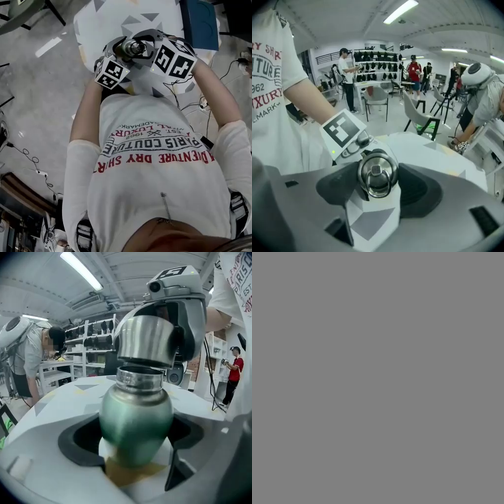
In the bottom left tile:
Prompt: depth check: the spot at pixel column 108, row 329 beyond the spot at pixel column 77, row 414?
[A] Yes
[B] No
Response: [A]

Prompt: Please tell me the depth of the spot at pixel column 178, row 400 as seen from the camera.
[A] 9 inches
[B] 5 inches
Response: [A]

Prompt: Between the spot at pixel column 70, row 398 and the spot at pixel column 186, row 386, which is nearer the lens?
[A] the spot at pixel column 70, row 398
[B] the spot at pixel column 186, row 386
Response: [A]

